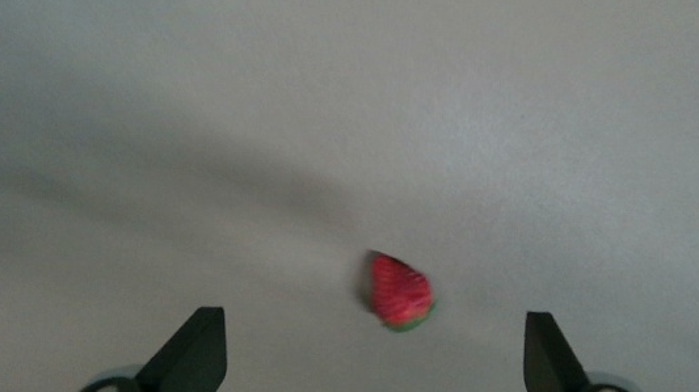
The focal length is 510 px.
Is the pointing axis of your fingers within 50 mm of the small red strawberry near (401, 290)? (Y/N)
Answer: Y
how far forward along the gripper's axis is the small red strawberry near (401, 290) relative to the finger tips
Give it in millimeters.
Answer: 97
